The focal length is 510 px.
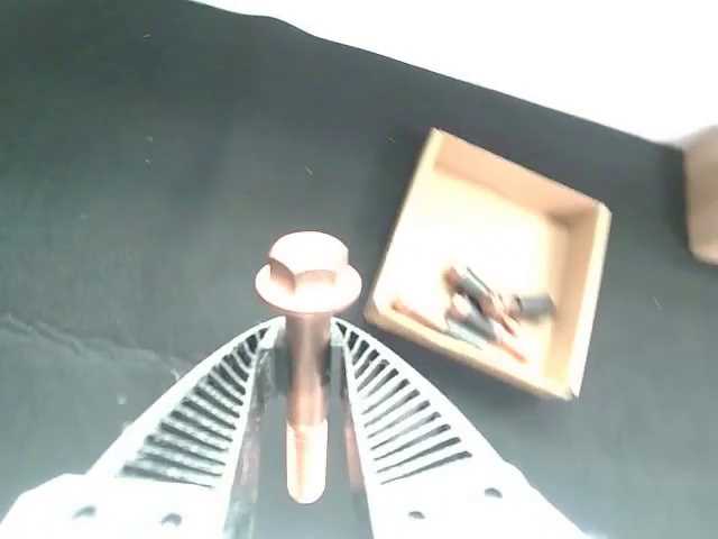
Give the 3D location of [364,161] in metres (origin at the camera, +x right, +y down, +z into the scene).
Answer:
(0.013, -0.086, 0.438)

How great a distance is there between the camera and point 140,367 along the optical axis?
0.342 m

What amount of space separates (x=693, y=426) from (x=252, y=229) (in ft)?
1.289

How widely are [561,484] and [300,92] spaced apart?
376mm

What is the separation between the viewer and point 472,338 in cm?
38.9

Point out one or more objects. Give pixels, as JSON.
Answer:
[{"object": "copper hex-head bolt", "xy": [306, 381]}]

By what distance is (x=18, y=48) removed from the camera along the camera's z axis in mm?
403

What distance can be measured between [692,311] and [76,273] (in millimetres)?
512

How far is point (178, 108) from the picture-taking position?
0.414 meters

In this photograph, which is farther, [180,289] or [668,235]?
[668,235]

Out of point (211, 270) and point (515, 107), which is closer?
point (211, 270)

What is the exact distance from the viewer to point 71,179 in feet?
1.234

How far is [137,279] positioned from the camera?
361mm

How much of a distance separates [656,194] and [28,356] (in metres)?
0.554

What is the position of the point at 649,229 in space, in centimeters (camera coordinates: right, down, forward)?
(28.4, -3.0, 48.5)

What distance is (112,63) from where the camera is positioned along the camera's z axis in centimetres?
41.5

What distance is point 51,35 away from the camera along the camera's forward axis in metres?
0.414
